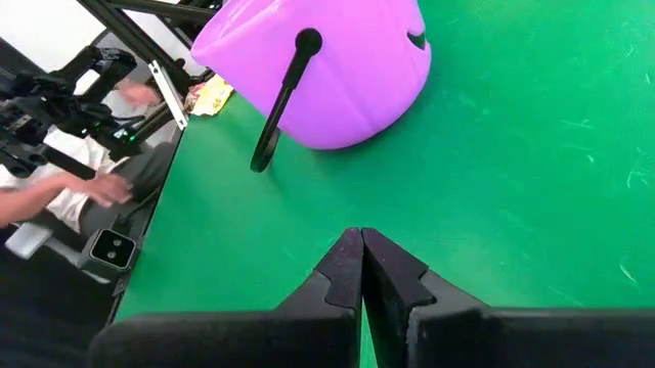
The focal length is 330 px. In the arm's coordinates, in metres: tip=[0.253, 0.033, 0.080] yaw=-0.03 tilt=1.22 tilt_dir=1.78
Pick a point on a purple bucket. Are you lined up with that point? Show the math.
Purple bucket: at (364, 76)
Spot straight below the gripper: (458, 332)
Gap right in the image ≈ -0.003 m
Gap up in the image ≈ 0.154 m
Image right, in the arm's axes = (cos(yaw), sin(yaw)) = (cos(-0.03), sin(-0.03)) = (1.000, -0.030)
Image up, in the arm's axes = (-sin(yaw), cos(yaw)) = (0.030, 1.000)
Move = gap right * image right + gap up * image up = -0.003 * (1.000, -0.030) + 0.154 * (0.030, 1.000) = (0.002, 0.154) m
New position = tip + move = (0.253, 0.033) + (0.002, 0.154) = (0.255, 0.187) m
Length of the move = sqrt(0.002^2 + 0.154^2) = 0.154 m
Lined up (within 0.02 m)? 0.154 >= 0.02, so no
